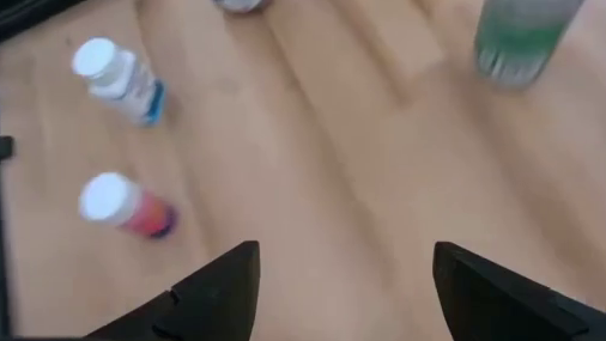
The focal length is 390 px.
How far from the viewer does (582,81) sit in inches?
12.79

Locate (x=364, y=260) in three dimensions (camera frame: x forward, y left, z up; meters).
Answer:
(0.308, -0.050, -0.072)

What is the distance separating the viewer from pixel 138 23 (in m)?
0.473

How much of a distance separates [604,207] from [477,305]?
0.279 meters

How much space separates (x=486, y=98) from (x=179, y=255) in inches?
12.01

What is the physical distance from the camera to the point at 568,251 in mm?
278

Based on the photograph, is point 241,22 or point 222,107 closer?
point 222,107

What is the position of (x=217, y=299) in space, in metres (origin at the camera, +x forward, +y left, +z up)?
(0.071, 0.016, -0.024)

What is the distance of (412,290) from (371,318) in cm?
3.8

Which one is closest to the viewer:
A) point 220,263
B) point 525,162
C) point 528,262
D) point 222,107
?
point 220,263

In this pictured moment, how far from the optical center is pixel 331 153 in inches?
13.83

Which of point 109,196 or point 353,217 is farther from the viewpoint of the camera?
point 353,217

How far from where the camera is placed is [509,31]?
283 mm

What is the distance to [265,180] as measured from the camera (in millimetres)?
356

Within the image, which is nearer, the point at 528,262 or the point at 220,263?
the point at 220,263

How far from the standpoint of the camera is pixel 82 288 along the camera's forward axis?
0.355 meters

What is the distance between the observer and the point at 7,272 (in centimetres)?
38.0

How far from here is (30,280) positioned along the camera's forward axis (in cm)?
37.0

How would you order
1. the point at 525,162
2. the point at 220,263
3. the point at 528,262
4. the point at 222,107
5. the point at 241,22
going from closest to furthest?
the point at 220,263
the point at 528,262
the point at 525,162
the point at 222,107
the point at 241,22

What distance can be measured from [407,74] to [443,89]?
0.118 feet

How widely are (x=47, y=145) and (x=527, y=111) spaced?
482 millimetres

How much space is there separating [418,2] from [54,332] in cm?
46.4

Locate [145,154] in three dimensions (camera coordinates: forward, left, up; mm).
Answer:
(397, 158, 15)
